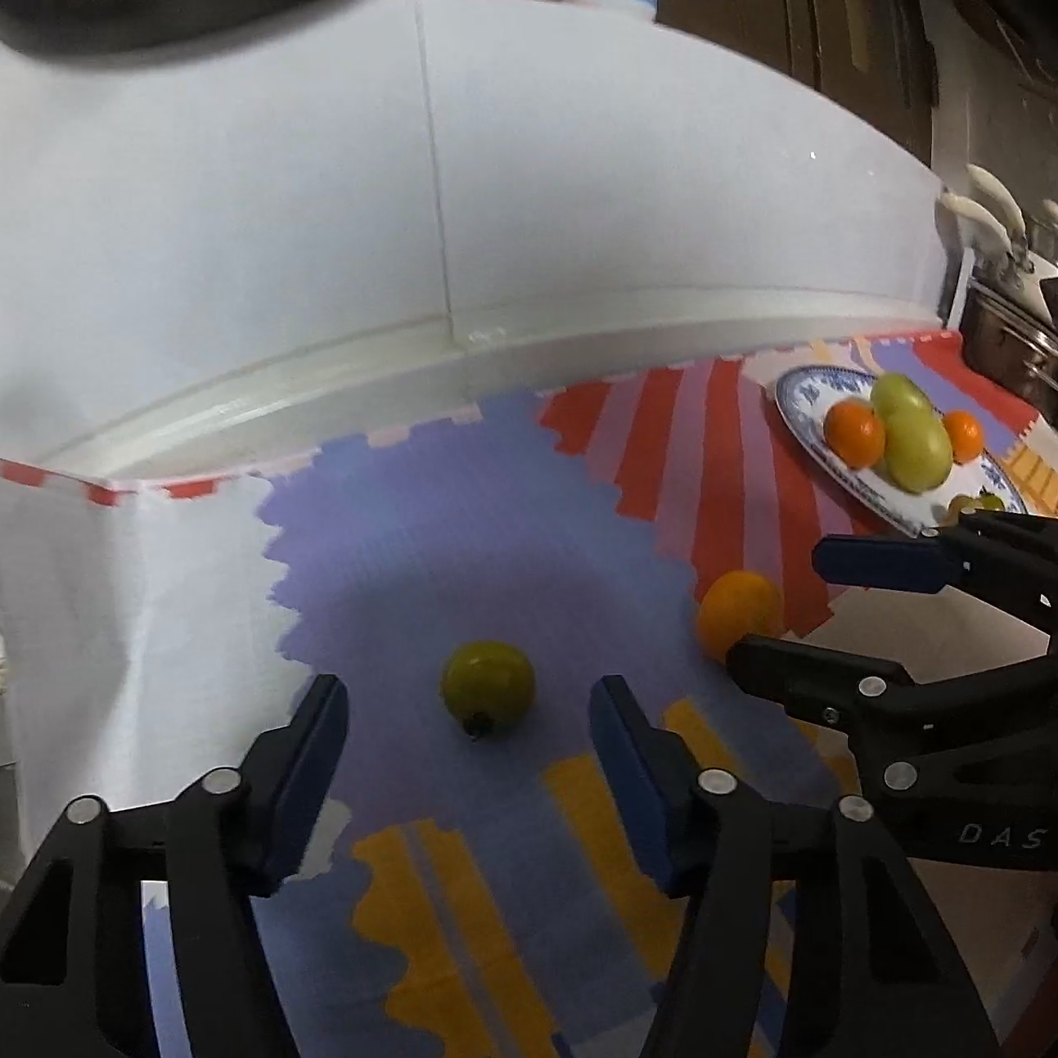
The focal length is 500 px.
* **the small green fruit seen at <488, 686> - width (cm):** 3
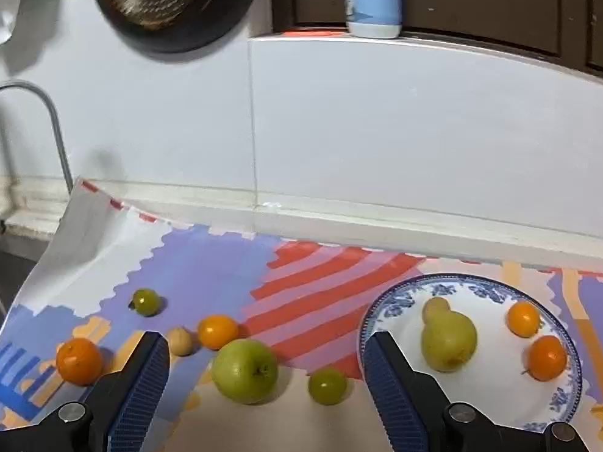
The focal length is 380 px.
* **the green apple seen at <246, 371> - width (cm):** 5
